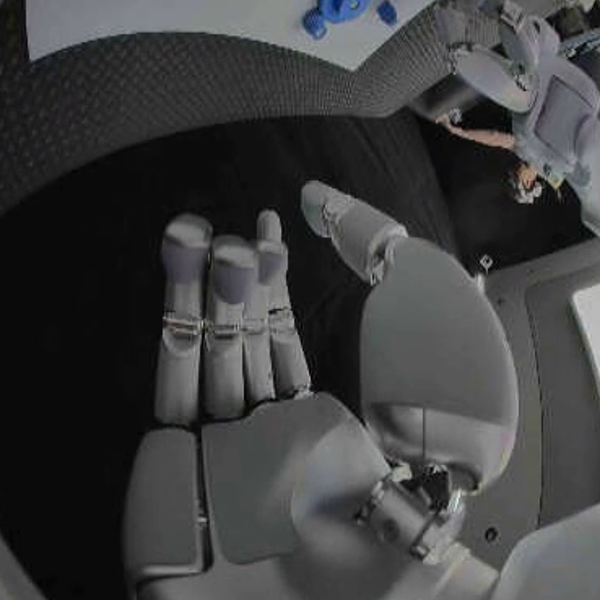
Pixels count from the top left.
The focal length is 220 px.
* **additional distance the spot at <477, 205> beyond the spot at <434, 72>:** 191.7 cm
* **depth to the spot at <275, 100>:** 26.4 cm
* **camera range to the spot at <386, 69>:** 30.6 cm
